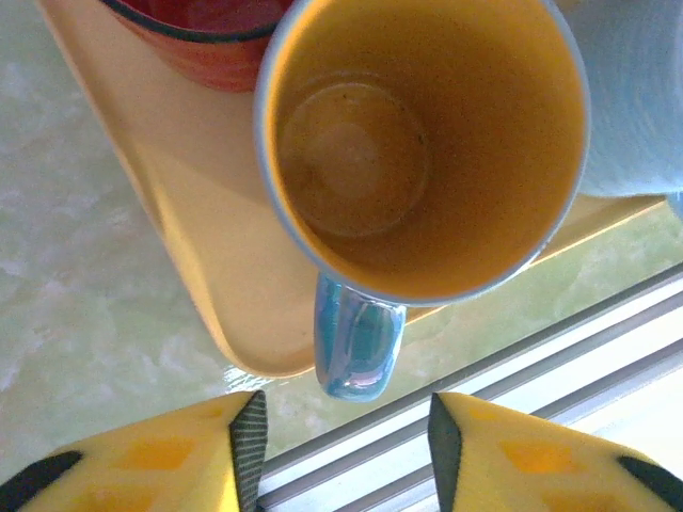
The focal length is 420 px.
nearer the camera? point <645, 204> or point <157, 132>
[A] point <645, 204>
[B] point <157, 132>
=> [B]
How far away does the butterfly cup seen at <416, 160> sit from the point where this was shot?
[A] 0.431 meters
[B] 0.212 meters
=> [B]
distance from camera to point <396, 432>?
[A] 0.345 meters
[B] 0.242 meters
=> [B]
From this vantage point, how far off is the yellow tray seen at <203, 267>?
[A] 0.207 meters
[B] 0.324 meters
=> [A]
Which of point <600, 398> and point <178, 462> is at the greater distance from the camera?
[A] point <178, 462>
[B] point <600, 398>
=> [B]
